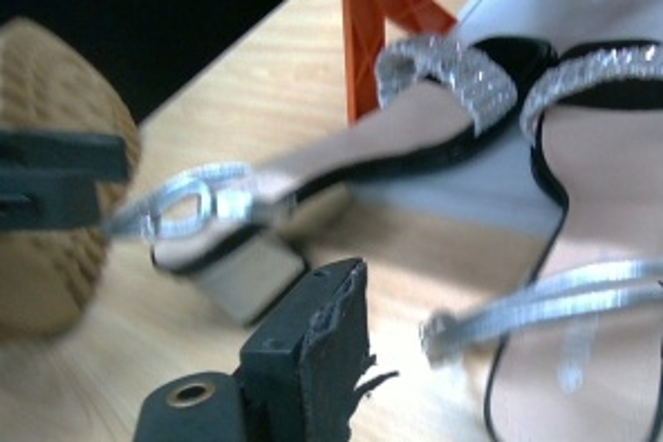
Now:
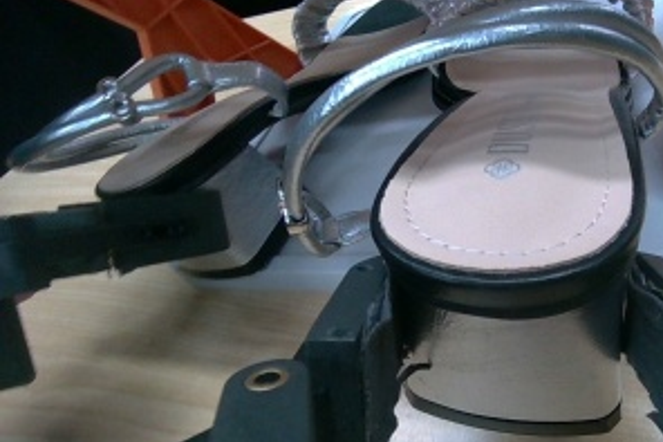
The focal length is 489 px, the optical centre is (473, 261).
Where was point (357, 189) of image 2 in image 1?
hidden
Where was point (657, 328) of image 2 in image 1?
on the gripper
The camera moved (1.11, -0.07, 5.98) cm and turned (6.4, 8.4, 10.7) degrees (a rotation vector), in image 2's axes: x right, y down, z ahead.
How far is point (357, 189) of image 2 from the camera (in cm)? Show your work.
Same point in image 1: hidden, so can't triangulate
Depth by eye ~ 22.6 cm
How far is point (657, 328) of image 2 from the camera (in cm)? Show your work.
Same point in image 1: it moves with the camera, so can't triangulate
Depth by eye ~ 8.2 cm
